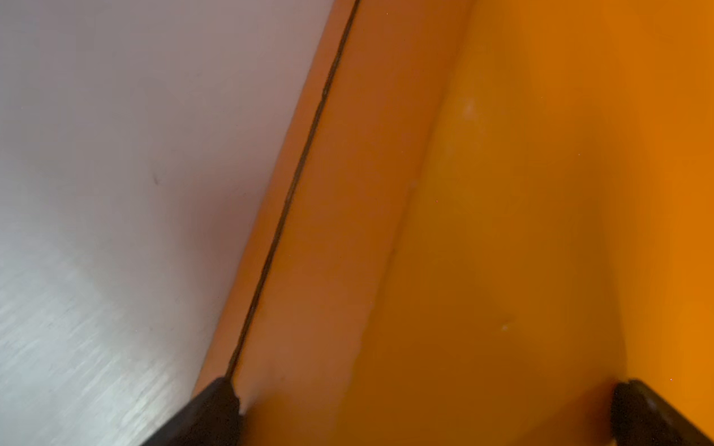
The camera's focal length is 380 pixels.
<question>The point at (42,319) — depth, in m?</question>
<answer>~0.140 meters</answer>
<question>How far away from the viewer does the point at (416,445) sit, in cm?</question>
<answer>~6.6 centimeters</answer>
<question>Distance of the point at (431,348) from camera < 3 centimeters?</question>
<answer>no</answer>
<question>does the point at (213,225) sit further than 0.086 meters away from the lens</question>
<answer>yes</answer>
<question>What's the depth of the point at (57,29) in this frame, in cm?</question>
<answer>~12.6 centimeters</answer>
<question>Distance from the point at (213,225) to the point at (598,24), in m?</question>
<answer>~0.136 meters</answer>
